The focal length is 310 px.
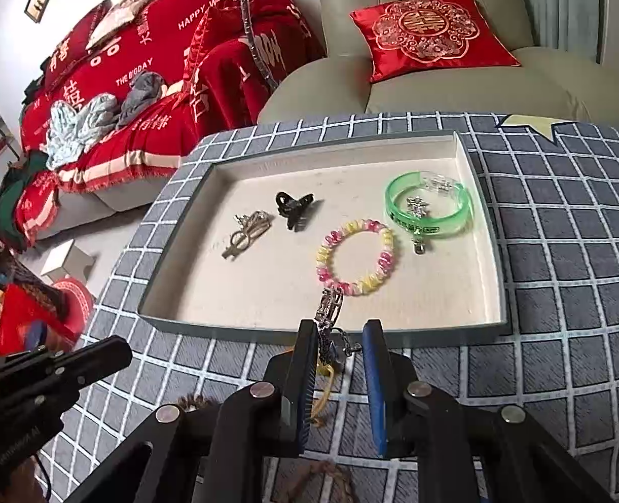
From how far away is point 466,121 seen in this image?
33.8cm

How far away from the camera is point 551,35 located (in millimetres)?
652

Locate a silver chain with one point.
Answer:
(329, 320)

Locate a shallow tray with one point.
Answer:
(486, 232)

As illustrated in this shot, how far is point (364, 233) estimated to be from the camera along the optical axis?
0.266 metres

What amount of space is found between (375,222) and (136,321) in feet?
0.868

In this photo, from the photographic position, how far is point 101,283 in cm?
129.5

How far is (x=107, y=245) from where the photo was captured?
4.783ft

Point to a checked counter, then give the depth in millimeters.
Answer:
(600, 261), 176 millimeters

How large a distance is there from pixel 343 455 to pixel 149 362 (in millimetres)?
196

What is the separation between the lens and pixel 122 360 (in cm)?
15.7

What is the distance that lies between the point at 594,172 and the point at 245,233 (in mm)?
389

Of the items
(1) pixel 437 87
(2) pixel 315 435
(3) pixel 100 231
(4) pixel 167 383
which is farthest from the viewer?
(3) pixel 100 231

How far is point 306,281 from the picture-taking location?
0.836ft

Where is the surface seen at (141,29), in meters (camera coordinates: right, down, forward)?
(-0.921, -1.159, 1.155)

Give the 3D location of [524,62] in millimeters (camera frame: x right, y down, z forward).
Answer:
(565, -519, 575)

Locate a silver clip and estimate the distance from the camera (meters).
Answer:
(248,234), 0.300 meters

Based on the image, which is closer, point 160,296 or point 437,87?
point 160,296

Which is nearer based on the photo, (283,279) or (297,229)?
(283,279)

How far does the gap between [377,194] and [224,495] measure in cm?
27.9

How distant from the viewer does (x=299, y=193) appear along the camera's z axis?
326 mm
